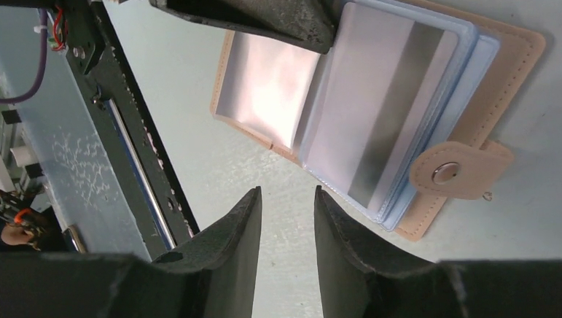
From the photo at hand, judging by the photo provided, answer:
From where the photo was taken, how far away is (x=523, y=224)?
12.6cm

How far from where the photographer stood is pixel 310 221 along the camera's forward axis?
207 mm

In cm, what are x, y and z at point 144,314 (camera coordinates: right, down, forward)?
(-1.6, 1.8, 3.6)

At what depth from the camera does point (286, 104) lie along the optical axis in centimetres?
18.2

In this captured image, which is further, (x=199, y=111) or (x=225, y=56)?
(x=199, y=111)

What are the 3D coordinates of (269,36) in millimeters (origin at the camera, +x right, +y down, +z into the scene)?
(-6, -60, 152)

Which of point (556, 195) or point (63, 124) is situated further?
point (63, 124)

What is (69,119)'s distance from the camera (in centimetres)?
46.0

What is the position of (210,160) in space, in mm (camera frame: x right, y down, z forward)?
(-58, 1, 263)

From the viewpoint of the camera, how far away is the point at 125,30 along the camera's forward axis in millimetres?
296

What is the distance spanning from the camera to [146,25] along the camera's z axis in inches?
10.61

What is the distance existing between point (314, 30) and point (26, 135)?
2.503ft

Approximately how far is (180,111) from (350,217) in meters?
0.209

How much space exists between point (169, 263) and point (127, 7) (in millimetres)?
289

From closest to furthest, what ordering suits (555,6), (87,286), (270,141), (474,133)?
(87,286) < (555,6) < (474,133) < (270,141)

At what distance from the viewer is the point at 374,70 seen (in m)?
0.141

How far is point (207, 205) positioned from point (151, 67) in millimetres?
133

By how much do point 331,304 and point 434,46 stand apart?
0.333 feet

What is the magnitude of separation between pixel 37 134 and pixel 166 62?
0.512 meters

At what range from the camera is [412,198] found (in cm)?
14.5

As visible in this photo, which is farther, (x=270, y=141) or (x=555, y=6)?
(x=270, y=141)

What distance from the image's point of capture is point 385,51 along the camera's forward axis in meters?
0.135

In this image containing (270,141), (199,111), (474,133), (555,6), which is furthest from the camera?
(199,111)
